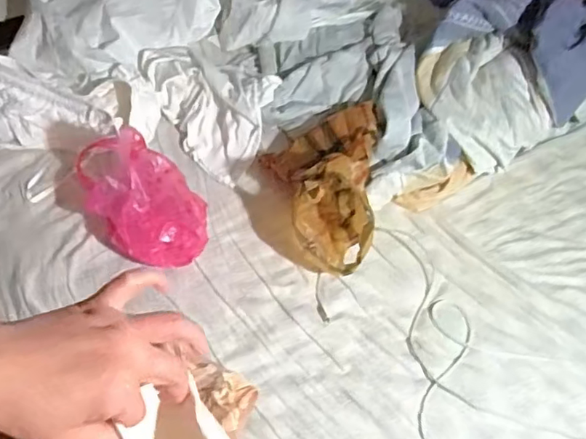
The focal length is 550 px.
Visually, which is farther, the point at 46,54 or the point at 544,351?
the point at 46,54

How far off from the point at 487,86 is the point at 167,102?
1.937 feet

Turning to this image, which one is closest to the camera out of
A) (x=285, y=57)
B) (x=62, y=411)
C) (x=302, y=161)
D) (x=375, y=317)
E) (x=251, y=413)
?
(x=62, y=411)

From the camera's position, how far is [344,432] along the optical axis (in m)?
0.77

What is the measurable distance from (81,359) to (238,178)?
66.2 cm

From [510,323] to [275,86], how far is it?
561mm

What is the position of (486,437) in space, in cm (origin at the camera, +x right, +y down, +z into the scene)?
(27.2, 30.7, 77.5)

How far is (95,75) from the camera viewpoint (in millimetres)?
995

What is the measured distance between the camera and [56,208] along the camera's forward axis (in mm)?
931

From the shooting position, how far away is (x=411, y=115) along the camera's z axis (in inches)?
37.89

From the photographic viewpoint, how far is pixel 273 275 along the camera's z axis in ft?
2.92

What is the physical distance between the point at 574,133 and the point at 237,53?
68.7 cm

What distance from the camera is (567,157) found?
104.9 cm

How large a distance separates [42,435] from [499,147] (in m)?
0.86

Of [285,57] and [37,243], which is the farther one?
[285,57]

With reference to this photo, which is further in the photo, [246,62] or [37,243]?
[246,62]

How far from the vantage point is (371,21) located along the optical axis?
1.14 metres

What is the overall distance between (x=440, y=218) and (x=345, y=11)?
0.50 metres

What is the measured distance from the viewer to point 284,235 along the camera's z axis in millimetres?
926

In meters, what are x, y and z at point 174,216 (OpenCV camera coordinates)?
(-0.172, -0.004, 0.804)

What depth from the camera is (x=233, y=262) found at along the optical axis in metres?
0.90

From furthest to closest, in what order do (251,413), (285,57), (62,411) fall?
(285,57), (251,413), (62,411)

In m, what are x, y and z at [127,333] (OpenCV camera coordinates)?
(-0.105, 0.073, 0.350)
